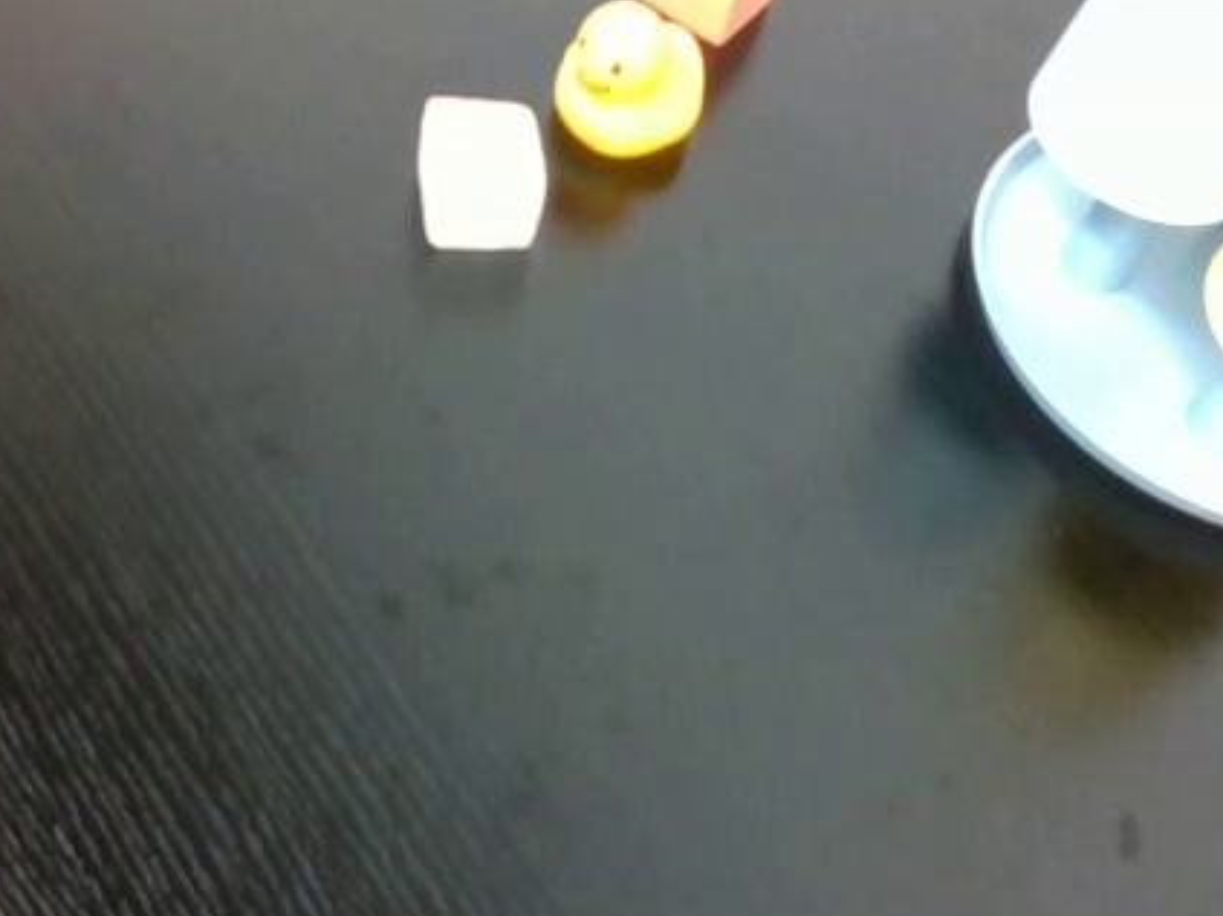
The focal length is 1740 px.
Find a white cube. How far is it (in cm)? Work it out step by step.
Pixel: (478, 143)
Edge pixels: (482, 99), (482, 249)
Size in pixels = 249 − 99 = 150 px
Real size ≈ 5.0 cm
Distance from the camera = focal length × real size / size in pixels = 1740 × 5.0 / 150 = 58.0 cm
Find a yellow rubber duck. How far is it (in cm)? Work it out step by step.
Pixel: (631, 70)
Edge pixels: (568, 49), (697, 121)
Size in pixels = √((697 − 568)² + (121 − 49)²) = 148 px
Real size ≈ 5.0 cm
Distance from the camera = focal length × real size / size in pixels = 1740 × 5.0 / 148 = 58.8 cm
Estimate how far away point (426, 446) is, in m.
0.515
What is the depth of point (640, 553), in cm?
50.9
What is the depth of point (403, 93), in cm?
58.9
